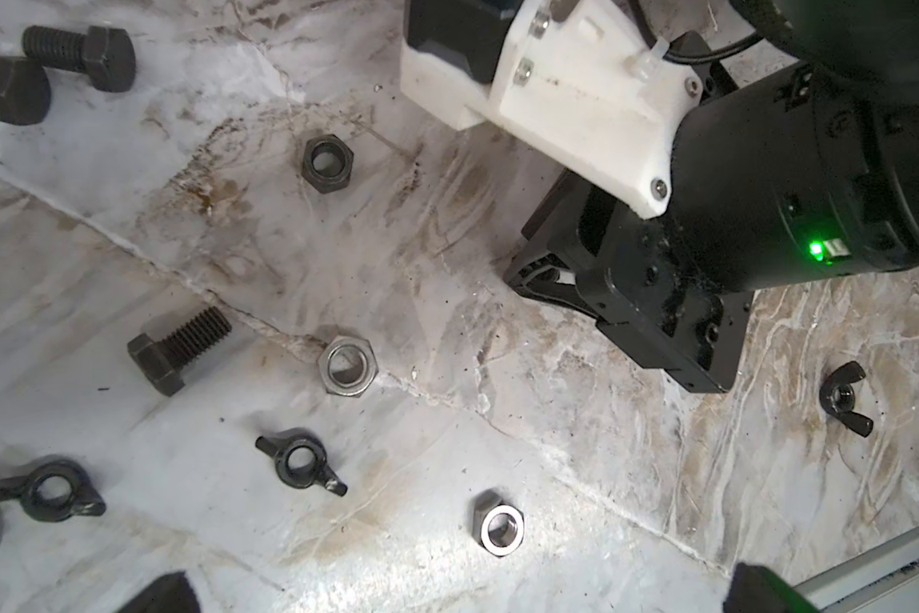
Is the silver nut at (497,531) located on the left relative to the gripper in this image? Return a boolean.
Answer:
false
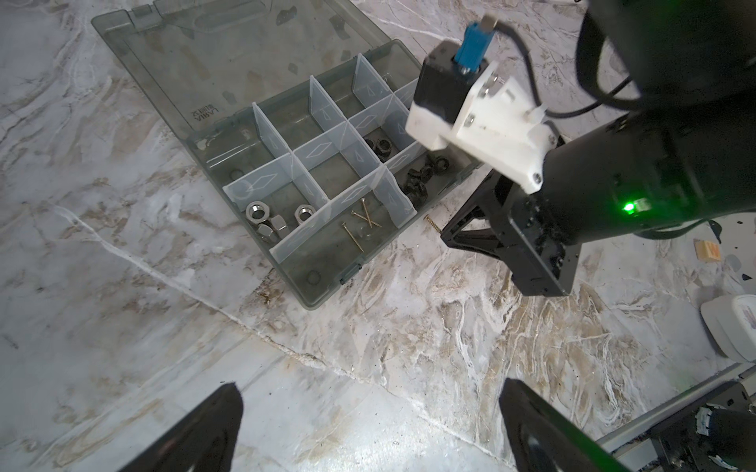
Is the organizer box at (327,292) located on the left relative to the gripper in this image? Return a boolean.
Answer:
true
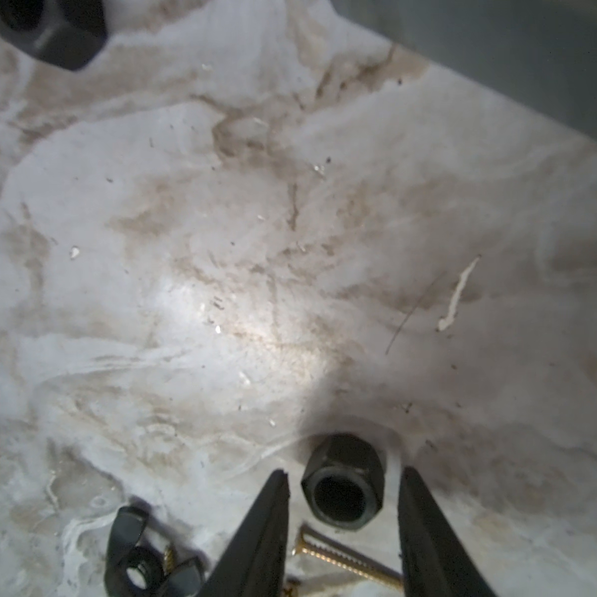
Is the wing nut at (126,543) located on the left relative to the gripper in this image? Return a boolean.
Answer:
true
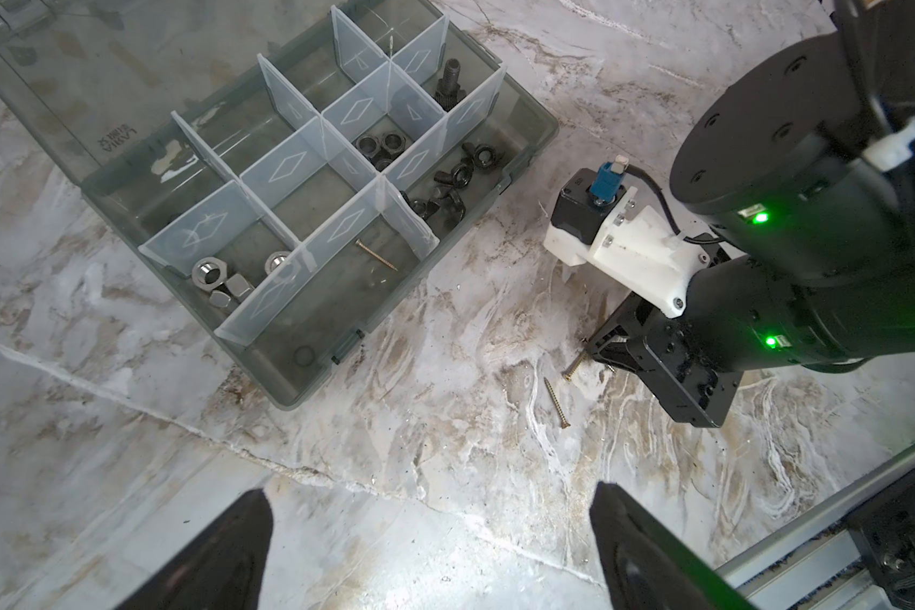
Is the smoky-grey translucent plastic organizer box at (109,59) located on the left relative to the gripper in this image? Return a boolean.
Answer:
true
